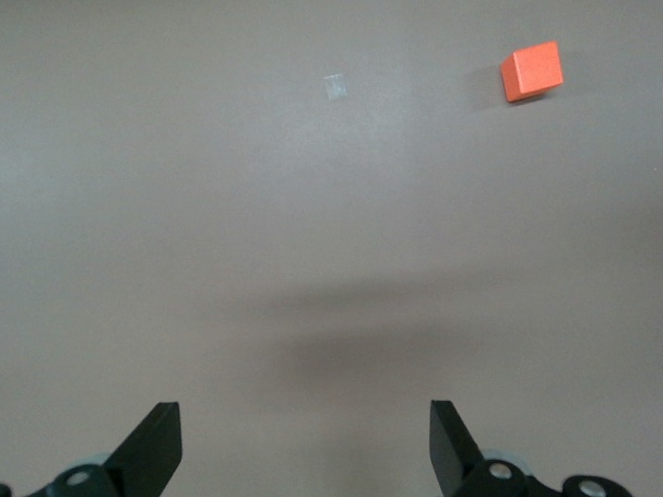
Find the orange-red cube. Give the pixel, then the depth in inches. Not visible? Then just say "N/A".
column 532, row 71, 19 inches
